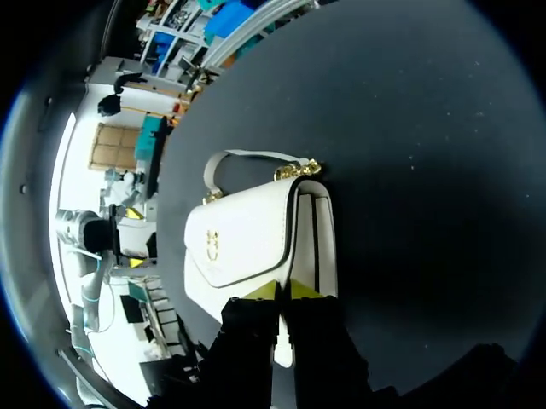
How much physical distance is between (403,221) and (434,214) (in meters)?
0.025

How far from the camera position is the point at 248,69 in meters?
0.257

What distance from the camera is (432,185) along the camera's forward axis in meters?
0.091

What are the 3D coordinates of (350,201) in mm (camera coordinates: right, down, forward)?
(52, -8, 133)

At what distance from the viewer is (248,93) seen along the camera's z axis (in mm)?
243

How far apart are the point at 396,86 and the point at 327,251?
153 millimetres

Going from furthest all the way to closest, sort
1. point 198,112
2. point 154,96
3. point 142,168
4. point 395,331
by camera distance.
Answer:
1. point 154,96
2. point 142,168
3. point 198,112
4. point 395,331

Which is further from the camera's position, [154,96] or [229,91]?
[154,96]

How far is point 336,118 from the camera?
143 mm

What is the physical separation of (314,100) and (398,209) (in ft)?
0.439

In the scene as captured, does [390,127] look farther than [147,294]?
No

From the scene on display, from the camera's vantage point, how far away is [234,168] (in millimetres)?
242

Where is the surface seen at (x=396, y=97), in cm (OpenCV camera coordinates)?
(9.3, -9.4, 10.5)

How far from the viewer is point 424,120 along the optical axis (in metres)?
0.091

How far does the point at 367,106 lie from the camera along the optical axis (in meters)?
0.123

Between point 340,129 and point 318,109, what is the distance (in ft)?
0.121

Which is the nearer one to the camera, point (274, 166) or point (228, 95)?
point (274, 166)

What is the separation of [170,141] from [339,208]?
0.776 m

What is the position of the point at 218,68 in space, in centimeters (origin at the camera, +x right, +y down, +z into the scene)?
(-30.8, -69.0, 62.8)

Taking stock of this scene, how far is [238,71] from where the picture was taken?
28.4cm

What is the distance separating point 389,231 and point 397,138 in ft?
0.229

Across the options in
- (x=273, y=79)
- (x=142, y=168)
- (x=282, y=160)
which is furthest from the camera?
(x=142, y=168)

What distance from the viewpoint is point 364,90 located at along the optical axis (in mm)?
124
